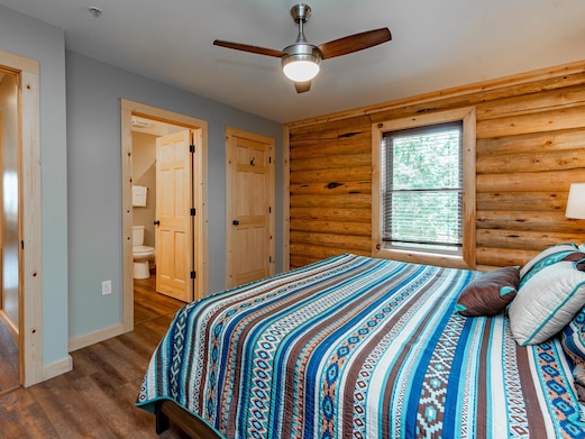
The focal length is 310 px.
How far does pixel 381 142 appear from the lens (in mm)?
3910

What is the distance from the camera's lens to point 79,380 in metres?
2.14

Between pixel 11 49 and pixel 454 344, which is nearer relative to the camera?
pixel 454 344

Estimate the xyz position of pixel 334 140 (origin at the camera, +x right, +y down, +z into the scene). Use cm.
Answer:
(58, -111, 432)

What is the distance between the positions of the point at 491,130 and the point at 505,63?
654 mm

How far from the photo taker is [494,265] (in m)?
3.28

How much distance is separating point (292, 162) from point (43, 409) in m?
3.92

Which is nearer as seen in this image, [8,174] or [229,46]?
[229,46]

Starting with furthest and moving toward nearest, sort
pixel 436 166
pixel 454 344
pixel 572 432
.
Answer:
pixel 436 166, pixel 454 344, pixel 572 432

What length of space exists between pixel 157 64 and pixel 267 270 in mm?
3024

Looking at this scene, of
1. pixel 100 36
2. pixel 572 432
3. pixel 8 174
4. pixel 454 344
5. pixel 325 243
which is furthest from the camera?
pixel 325 243

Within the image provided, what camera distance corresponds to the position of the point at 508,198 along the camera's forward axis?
3.17 meters

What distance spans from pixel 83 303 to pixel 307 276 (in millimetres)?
2010

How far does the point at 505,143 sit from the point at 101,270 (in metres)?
4.11

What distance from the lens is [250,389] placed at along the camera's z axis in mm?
1252

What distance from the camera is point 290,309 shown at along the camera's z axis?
5.01ft

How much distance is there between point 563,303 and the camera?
3.83 ft

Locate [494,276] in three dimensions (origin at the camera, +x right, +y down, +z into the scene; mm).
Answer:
(1110, 315, 1736)

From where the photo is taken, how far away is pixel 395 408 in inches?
36.7

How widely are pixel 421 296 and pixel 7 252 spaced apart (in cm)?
364

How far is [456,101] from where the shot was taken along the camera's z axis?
134 inches

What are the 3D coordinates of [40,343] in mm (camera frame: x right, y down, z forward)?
(-1774, 869, 2108)

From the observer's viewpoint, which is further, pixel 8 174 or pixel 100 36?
pixel 8 174
